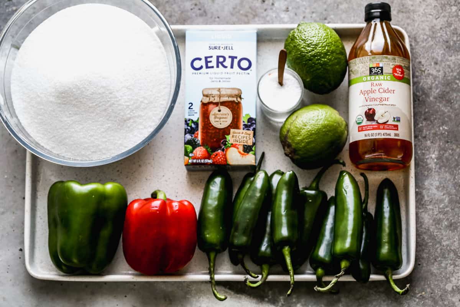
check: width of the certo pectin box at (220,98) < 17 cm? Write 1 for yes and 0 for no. 1
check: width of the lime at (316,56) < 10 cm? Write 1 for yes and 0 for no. 1
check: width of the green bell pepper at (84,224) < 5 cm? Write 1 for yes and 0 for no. 0
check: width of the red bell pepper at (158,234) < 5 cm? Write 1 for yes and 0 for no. 0
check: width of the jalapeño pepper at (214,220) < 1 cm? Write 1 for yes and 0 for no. 0
